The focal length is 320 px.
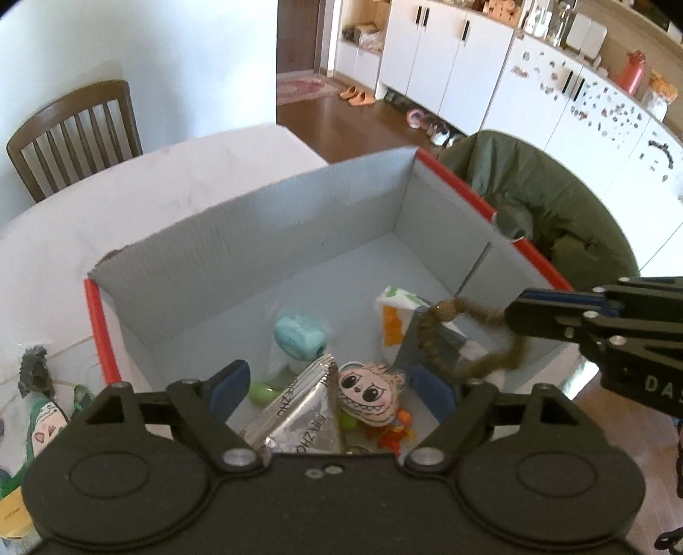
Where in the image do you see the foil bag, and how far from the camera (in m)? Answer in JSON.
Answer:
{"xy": [305, 421], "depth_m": 0.180}

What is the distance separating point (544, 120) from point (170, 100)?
1692 millimetres

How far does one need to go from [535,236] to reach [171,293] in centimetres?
59.0

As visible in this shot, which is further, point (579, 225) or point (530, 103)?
point (530, 103)

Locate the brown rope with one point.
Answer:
(431, 331)

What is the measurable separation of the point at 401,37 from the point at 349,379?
2.34 meters

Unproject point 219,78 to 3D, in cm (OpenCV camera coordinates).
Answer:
(-41.6, -76.0, 89.6)

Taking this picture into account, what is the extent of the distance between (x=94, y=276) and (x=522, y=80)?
1.86 metres

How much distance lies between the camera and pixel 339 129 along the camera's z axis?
190.2 centimetres

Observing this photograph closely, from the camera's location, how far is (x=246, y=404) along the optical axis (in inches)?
8.86

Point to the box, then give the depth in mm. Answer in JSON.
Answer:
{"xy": [239, 252], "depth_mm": 229}

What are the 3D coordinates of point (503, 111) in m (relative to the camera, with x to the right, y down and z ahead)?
(0.927, -0.992, 1.368)

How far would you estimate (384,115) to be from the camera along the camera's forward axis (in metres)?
2.10

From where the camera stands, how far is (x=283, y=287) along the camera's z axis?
28.7cm

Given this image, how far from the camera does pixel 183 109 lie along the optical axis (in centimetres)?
91.3

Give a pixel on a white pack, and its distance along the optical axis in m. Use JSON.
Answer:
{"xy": [395, 318], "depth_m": 0.230}

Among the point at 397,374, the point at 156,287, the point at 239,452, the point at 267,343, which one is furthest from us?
the point at 267,343

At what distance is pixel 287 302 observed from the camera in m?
0.28

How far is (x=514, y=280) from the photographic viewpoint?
0.23 metres

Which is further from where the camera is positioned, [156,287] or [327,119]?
[327,119]

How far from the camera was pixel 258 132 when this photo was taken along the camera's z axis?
0.44 meters
